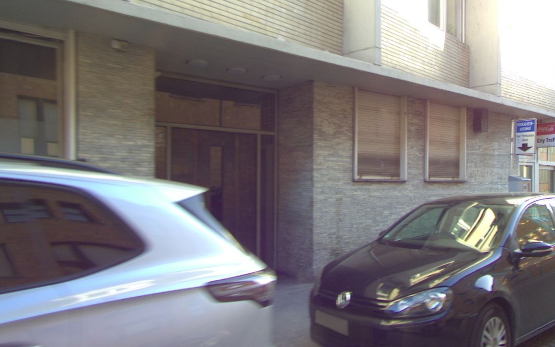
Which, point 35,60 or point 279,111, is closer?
point 35,60

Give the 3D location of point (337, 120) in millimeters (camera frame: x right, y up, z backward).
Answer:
(987, 819, -6942)

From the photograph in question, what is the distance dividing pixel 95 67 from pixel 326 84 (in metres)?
3.33

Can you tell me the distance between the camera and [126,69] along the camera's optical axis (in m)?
5.21

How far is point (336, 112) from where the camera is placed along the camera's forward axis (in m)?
6.96

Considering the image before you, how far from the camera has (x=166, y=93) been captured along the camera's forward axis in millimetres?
9476

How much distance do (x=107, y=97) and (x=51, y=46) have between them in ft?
2.84

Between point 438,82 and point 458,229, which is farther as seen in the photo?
point 438,82

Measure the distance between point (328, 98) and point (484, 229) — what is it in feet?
10.2

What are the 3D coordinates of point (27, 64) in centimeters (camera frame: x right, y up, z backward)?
(-271, 115, -509)

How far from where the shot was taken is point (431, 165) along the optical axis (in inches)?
325

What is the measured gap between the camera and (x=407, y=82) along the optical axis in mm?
7043

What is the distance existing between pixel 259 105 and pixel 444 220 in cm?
431

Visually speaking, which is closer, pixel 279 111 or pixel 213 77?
pixel 213 77

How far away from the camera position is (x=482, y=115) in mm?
8704

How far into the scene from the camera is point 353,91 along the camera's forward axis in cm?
713

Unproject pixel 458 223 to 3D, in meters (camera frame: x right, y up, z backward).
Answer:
(1.93, -0.52, -4.41)

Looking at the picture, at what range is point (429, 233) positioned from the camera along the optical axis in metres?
5.13

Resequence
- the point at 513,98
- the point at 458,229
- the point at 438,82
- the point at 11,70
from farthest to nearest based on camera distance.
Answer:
1. the point at 513,98
2. the point at 438,82
3. the point at 11,70
4. the point at 458,229

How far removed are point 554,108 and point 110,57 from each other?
970cm

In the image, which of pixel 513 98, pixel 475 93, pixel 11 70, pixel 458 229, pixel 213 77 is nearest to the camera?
pixel 458 229

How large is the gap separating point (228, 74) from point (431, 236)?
369 cm

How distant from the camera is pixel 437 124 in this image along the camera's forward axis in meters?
8.34
